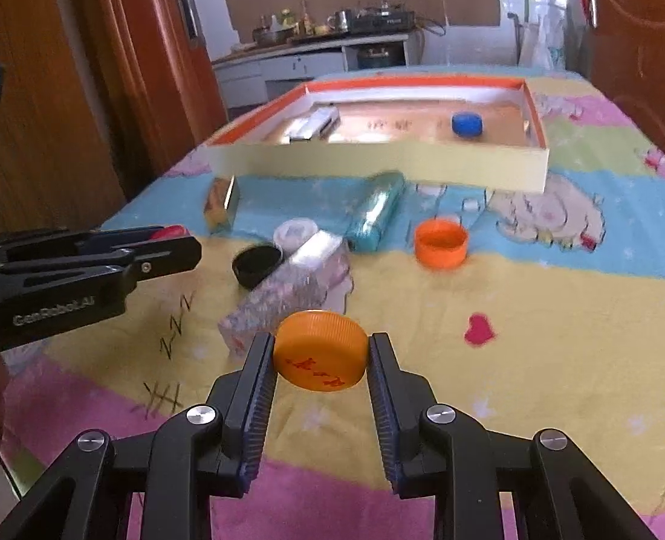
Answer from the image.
Question: Relative to the camera, is the spot at pixel (194, 240) farther off than the orange lid at (321, 357)?
a: No
b: Yes
Answer: b

Question: Camera distance of the colourful cartoon cloth at (574, 293)?
a: 7.7 centimeters
b: 16.1 centimeters
Answer: b

Question: Need depth of the spot at pixel (236, 81) from the camera.
a: 1216.4 centimeters
b: 662.1 centimeters
c: 196.2 centimeters
d: 360.4 centimeters
Answer: c

Question: What's the z-distance of the spot at pixel (479, 355) from the camera?
a: 14.7 centimeters
b: 4.4 centimeters
c: 8.0 centimeters
d: 26.9 centimeters
Answer: a

Question: Tell me the distance between the camera and the spot at pixel (303, 45).
a: 168.7 centimeters
b: 108.1 centimeters
c: 410.4 centimeters
d: 263.1 centimeters
Answer: a

